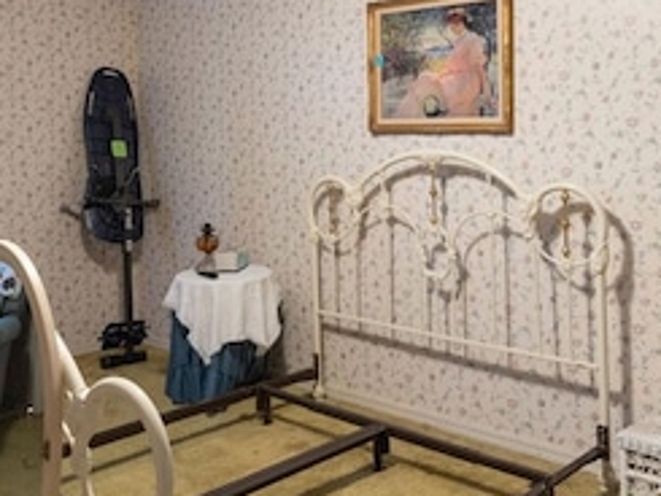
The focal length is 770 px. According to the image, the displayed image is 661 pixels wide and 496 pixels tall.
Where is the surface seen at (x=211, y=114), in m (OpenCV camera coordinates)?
(-0.75, -0.85, 4.73)

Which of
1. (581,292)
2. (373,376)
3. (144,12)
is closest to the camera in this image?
(581,292)

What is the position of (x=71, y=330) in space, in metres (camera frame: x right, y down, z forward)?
(-1.66, 0.50, 4.94)

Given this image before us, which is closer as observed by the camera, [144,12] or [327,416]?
[327,416]

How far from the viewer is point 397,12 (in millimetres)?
3743

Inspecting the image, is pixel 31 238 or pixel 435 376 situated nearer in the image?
pixel 435 376

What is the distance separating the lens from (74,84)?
4768 mm

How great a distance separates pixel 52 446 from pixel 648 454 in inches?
85.7

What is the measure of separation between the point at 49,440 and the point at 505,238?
8.23 feet

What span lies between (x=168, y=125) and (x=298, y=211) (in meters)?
1.27

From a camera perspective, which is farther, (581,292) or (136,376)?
(136,376)

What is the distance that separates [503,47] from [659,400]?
156 cm

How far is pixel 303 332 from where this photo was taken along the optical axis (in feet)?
14.5

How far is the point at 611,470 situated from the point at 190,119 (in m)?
3.03

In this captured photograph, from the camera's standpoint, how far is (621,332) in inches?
131

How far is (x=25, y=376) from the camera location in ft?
11.8

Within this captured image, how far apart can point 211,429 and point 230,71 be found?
2062 mm

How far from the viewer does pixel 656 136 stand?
122 inches

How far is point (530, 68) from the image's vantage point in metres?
3.40

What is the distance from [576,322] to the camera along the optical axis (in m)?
3.41

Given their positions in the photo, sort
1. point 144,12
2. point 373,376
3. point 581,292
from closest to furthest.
point 581,292 → point 373,376 → point 144,12

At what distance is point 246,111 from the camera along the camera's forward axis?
452 cm

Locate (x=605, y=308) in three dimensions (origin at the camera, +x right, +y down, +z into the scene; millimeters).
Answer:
(1062, 209, 3207)
